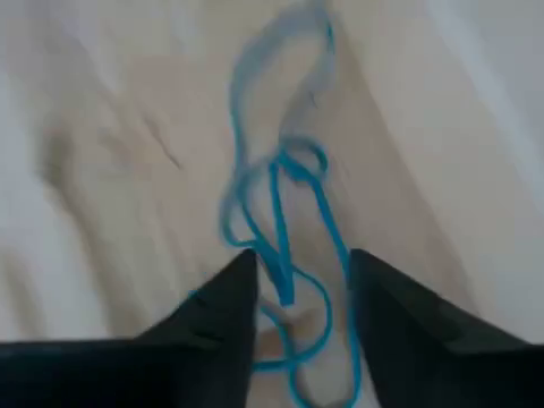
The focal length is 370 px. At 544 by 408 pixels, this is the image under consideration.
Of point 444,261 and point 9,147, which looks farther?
point 9,147

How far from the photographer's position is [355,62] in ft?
0.489

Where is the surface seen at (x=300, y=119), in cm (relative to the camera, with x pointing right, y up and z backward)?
(1.2, 3.4, -14.8)

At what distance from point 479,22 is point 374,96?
5.3 cm

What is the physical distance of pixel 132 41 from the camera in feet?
0.521

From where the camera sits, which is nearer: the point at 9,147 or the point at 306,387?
the point at 306,387

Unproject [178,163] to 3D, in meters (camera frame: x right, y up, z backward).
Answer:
(-0.038, 0.016, -0.150)

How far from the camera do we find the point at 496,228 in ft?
0.447

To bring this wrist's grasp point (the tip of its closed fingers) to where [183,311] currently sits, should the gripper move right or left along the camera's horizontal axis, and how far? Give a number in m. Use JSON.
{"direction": "left", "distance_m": 0.029}

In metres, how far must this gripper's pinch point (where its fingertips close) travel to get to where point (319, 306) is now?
0.036

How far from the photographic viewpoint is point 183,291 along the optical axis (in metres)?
0.144

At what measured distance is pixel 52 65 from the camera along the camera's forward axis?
0.161 metres

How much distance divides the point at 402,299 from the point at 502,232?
0.291ft

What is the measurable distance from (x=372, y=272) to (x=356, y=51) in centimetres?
10.2

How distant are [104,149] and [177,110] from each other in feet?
0.112

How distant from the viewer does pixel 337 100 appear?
0.148 m

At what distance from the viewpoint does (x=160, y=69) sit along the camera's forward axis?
15.6cm

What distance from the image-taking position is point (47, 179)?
6.07 inches

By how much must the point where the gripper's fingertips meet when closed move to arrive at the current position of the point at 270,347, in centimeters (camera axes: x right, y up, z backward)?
(-1.3, -3.6, -2.9)

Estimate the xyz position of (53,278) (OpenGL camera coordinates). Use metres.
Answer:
(-0.088, -0.030, -0.149)

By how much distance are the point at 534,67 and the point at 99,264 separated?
0.190 m

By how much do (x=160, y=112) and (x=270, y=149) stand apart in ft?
0.160

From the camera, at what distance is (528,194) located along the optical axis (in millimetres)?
137

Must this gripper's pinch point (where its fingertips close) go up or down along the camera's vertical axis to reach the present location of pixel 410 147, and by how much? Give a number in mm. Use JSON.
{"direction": "up", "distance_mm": 40}
